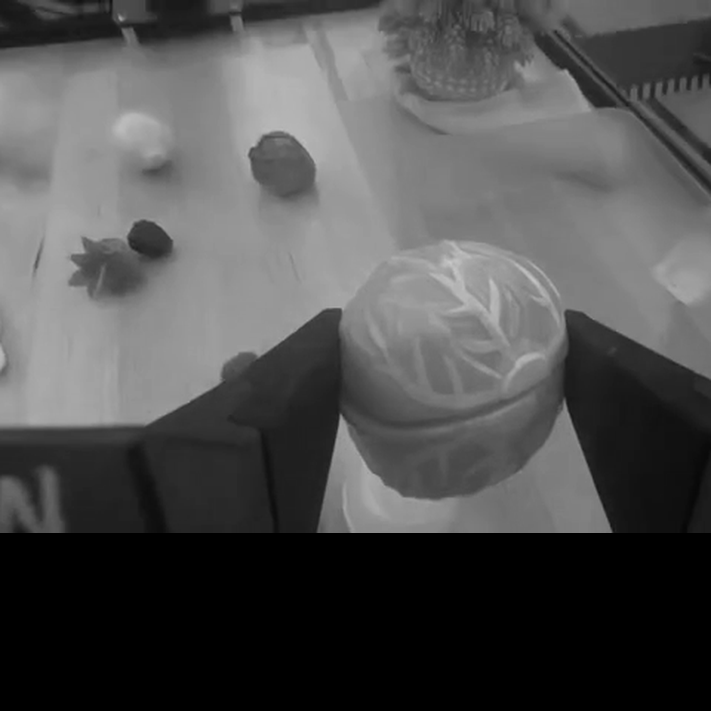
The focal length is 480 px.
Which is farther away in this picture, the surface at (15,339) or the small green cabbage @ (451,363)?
The surface at (15,339).

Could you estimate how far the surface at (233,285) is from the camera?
33.1 centimetres.

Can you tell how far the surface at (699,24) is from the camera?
238.5 centimetres.

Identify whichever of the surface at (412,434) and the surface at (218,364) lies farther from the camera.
The surface at (218,364).

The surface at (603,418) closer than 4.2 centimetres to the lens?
No.

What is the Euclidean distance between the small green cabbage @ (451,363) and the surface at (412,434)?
1.5 centimetres.

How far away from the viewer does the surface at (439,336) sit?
8.4 centimetres.

